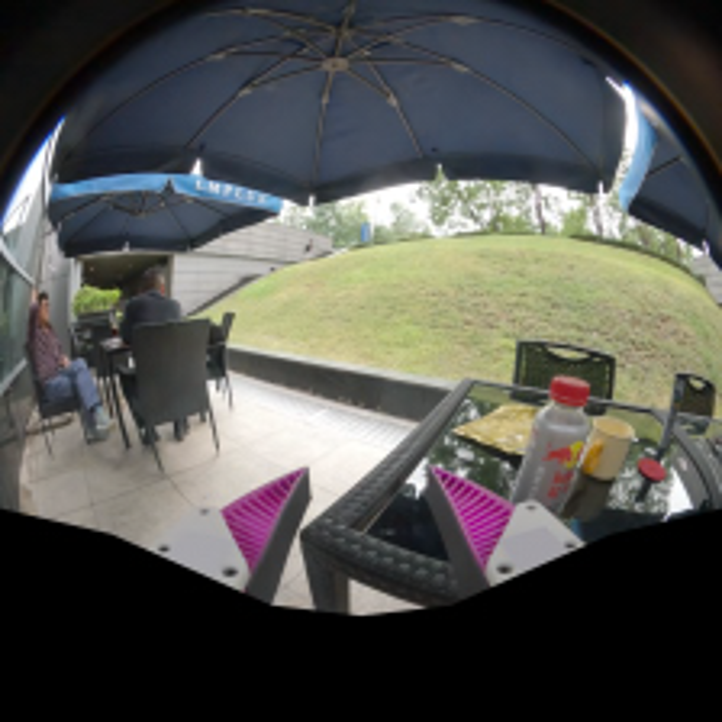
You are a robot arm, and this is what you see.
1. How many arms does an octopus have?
An octopus has eight arms.
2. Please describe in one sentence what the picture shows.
The picture shows an outdoor patio with large umbrellas beside a grassy slope, where two people sit at a table on the left and a bottle and a cup stand on a glass-topped table on the right, with a gripper's two jaws in the foreground.
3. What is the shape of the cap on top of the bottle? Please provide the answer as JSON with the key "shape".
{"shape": "cylindrical"}
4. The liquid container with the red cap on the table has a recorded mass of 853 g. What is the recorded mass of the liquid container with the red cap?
853 g
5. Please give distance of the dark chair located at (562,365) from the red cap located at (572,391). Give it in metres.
0.97
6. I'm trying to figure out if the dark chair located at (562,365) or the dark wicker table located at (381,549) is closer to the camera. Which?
dark wicker table
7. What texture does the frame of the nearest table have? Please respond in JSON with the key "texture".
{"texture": "woven"}
